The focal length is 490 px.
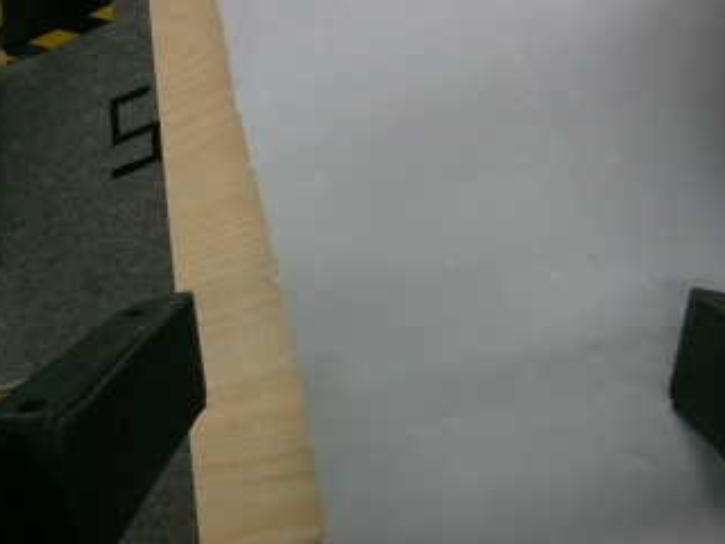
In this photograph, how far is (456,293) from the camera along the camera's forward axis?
10.8cm

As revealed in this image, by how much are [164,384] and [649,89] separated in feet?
0.381

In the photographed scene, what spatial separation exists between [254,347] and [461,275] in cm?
6.4

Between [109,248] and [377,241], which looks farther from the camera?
[109,248]

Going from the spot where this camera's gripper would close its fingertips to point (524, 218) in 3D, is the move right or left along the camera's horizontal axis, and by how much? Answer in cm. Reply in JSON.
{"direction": "right", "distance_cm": 1.8}

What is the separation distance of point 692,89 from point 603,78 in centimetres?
1.9

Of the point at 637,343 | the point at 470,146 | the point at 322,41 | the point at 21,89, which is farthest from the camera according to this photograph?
the point at 21,89

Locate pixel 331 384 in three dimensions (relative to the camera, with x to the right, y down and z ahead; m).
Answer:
(-0.007, 0.025, 0.111)

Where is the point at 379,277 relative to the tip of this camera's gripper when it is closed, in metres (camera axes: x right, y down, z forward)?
(-0.014, -0.005, 0.002)

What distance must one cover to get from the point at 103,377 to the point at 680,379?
0.299ft

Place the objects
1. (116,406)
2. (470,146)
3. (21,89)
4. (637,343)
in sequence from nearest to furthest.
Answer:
(116,406), (637,343), (470,146), (21,89)

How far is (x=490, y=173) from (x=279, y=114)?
0.060 metres

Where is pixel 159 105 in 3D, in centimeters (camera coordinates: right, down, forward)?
(-7.1, -5.9, 17.7)

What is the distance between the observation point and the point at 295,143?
0.430ft

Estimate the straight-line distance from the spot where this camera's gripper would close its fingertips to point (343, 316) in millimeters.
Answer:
23

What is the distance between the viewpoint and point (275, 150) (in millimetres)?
132

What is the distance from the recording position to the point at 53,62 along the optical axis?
1191 mm

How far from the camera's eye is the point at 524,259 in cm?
10.5

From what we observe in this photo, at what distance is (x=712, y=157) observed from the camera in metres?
0.099

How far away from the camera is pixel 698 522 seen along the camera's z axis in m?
0.083

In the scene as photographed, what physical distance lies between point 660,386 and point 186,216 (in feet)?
0.453

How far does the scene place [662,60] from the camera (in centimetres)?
10.8

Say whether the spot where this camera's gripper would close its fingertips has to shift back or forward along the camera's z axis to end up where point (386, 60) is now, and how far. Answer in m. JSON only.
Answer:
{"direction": "forward", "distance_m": 0.018}

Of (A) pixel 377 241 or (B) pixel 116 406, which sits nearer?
(B) pixel 116 406

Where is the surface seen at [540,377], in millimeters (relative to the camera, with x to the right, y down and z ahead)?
(36, 21, 98)

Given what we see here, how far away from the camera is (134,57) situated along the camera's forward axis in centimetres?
111.0
